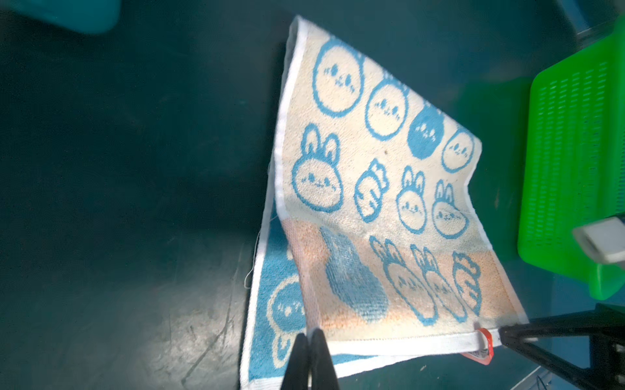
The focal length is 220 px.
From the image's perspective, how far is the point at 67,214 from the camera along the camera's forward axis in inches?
4.35

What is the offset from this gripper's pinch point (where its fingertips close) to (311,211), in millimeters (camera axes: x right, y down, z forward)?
(2, -44, 67)

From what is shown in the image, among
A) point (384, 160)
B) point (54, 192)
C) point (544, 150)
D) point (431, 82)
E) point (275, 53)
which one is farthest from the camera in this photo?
point (544, 150)

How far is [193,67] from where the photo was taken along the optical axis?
0.435ft

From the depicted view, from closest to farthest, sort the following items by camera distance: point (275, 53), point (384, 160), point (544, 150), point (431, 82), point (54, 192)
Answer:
1. point (54, 192)
2. point (275, 53)
3. point (384, 160)
4. point (431, 82)
5. point (544, 150)

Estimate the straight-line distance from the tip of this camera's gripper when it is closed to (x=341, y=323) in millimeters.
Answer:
30

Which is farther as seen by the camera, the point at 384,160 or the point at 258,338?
the point at 384,160

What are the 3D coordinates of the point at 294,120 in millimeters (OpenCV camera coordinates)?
(-12, -55, 161)

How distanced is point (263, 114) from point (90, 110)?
9.2 cm

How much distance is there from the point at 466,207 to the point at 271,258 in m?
0.233

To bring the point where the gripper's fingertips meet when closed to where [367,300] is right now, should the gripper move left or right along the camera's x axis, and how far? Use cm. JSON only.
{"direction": "right", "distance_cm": 3.6}

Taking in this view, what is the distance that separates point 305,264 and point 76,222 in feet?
0.395

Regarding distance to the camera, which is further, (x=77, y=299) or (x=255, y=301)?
(x=255, y=301)

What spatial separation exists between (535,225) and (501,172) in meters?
0.101

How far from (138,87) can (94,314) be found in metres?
0.118

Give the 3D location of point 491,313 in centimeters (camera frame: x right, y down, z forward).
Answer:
(17.1, 9.9, 20.6)

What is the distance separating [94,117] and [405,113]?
22.4 centimetres

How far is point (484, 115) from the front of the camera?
11.97 inches

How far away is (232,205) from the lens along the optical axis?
0.489ft

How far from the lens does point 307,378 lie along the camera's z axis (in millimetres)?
66

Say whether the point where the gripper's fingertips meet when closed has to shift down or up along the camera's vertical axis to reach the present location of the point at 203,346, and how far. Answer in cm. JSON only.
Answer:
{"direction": "down", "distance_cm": 4.0}

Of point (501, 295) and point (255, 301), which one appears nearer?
point (255, 301)

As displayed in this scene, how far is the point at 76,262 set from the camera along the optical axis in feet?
0.372

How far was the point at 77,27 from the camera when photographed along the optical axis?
9.8 cm

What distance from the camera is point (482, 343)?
0.194 metres

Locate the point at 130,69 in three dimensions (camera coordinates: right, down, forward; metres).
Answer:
(-0.098, -0.067, 0.119)

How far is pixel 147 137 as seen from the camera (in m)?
0.124
